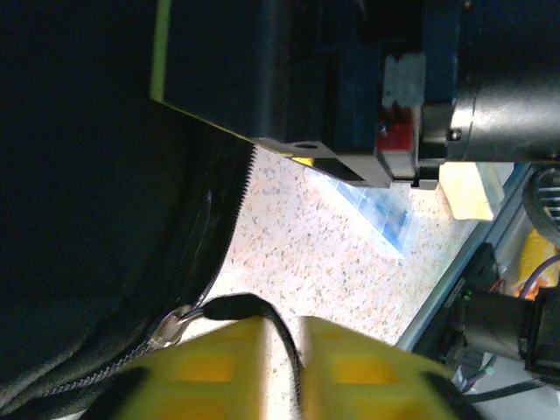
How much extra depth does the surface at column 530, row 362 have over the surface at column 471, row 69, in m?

0.218 meters

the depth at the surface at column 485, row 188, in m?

0.323 meters

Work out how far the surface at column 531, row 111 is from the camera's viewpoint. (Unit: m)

0.073 meters

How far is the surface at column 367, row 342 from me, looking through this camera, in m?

0.074 meters

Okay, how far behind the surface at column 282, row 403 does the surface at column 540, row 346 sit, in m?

0.060 meters

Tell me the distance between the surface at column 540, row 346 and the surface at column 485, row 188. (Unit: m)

0.143 meters

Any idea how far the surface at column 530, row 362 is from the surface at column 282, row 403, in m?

0.225 meters

